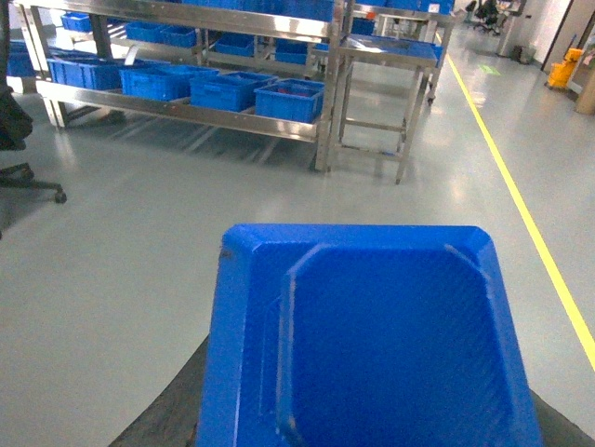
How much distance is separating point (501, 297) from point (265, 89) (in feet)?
8.078

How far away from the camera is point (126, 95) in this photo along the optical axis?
7.712 feet

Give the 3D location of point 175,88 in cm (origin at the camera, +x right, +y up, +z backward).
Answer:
(-83.3, 91.9, -239.4)

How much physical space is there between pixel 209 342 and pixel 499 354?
48mm

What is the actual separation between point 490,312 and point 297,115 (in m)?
2.268

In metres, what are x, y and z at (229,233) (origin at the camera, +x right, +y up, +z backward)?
(-0.013, 0.000, -0.066)

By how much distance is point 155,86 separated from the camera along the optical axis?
2.293m

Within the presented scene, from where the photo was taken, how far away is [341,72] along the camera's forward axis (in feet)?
7.165

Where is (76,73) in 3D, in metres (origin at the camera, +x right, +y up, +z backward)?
(-1.438, 1.003, -2.348)

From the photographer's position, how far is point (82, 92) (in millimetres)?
2392

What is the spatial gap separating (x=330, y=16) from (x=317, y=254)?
259.0 centimetres

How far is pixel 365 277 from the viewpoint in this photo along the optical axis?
0.061 m

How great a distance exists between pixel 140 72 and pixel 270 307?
8.927ft

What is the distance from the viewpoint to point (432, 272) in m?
0.063

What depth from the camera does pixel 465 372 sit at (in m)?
0.061

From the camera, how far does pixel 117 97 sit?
236.0 cm

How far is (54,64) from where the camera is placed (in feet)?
7.775
